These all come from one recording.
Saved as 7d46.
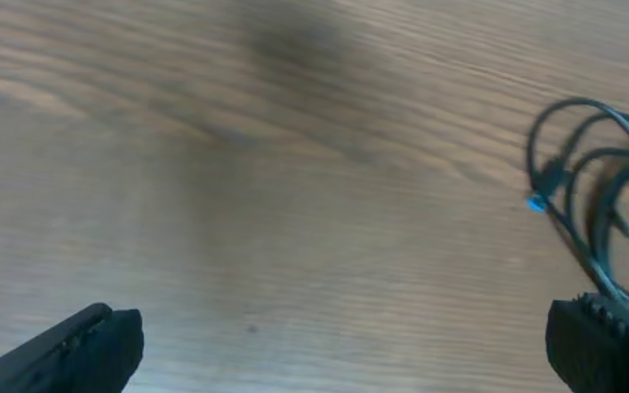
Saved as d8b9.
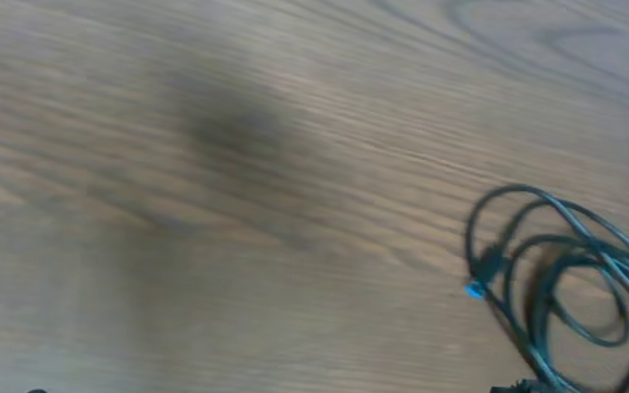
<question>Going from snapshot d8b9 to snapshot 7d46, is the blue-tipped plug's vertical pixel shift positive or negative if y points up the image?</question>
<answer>Positive</answer>
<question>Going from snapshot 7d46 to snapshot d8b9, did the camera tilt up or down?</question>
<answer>Up</answer>
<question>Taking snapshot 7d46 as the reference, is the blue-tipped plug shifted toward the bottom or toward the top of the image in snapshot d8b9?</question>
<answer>Toward the bottom</answer>
